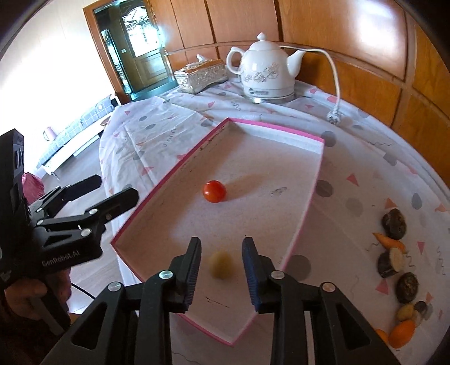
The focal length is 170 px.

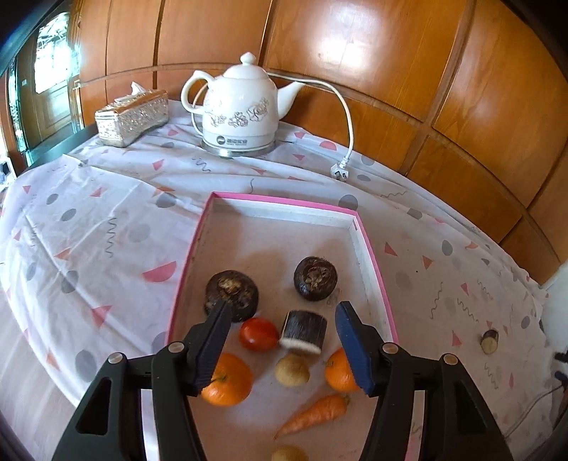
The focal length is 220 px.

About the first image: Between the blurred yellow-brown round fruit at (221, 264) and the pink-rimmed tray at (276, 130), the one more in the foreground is the blurred yellow-brown round fruit.
